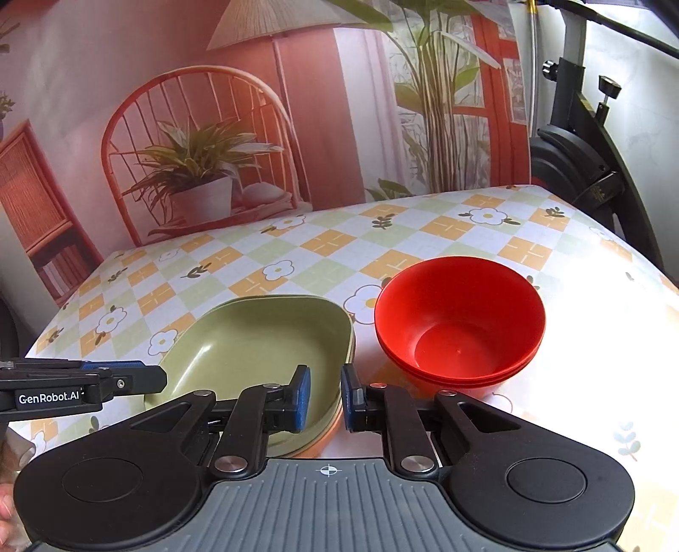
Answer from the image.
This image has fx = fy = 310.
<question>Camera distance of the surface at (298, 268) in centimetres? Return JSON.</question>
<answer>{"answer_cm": 39.3}</answer>
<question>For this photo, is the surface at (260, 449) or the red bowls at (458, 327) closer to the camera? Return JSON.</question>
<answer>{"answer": "surface at (260, 449)"}</answer>
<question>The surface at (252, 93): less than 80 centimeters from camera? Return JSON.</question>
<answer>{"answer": true}</answer>
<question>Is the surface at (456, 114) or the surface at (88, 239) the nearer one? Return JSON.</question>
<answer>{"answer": "surface at (456, 114)"}</answer>
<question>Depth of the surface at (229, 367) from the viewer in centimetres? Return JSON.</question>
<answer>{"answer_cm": 22.0}</answer>
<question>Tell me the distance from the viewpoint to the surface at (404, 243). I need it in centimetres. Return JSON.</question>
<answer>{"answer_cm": 38.6}</answer>
